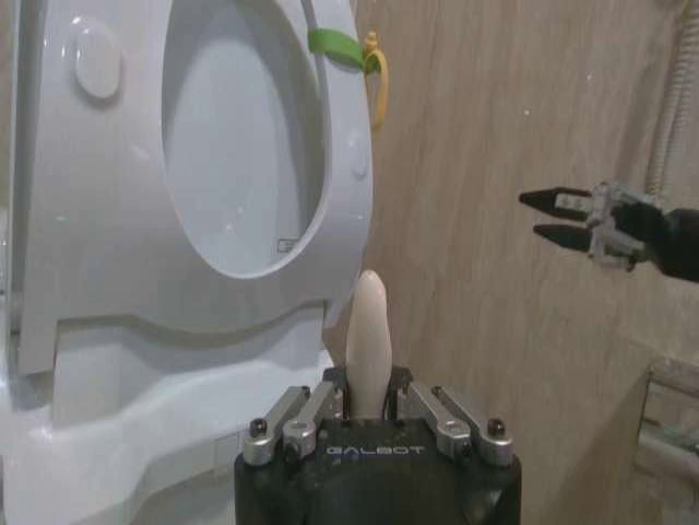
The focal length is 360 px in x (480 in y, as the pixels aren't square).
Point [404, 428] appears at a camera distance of 131 mm.
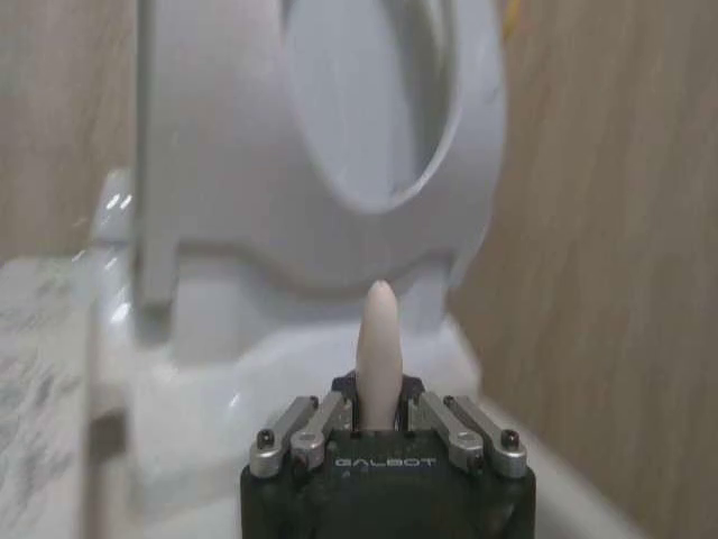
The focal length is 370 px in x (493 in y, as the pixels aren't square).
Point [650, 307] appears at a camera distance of 551 mm.
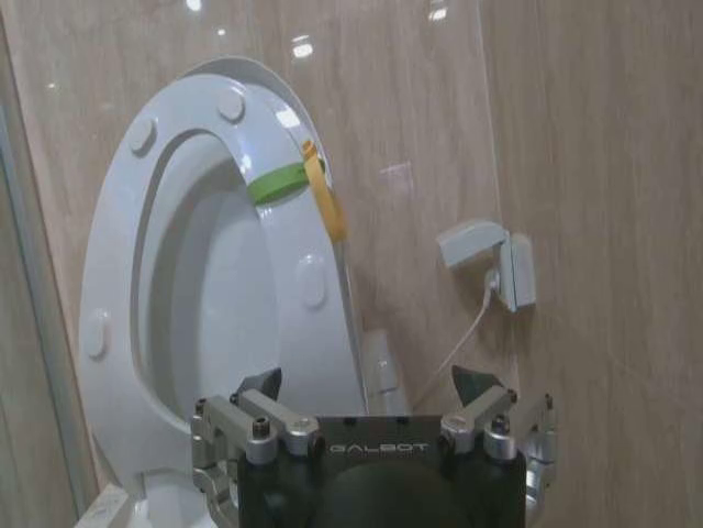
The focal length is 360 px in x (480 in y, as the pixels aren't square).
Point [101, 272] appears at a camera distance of 463 mm.
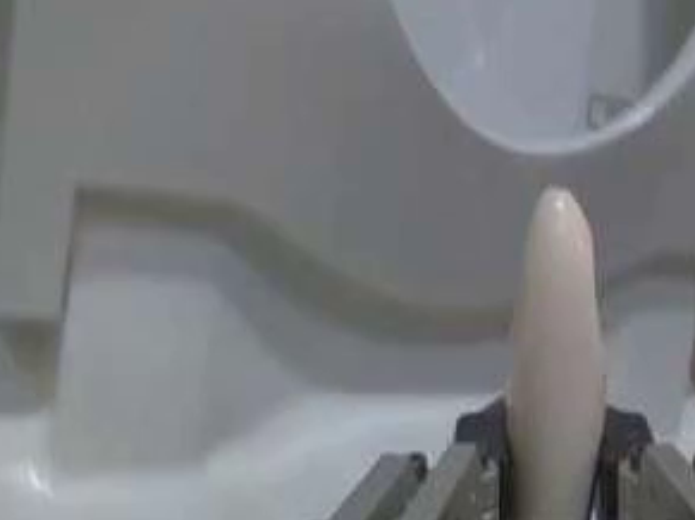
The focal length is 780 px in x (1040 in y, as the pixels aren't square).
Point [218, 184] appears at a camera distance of 294 mm.
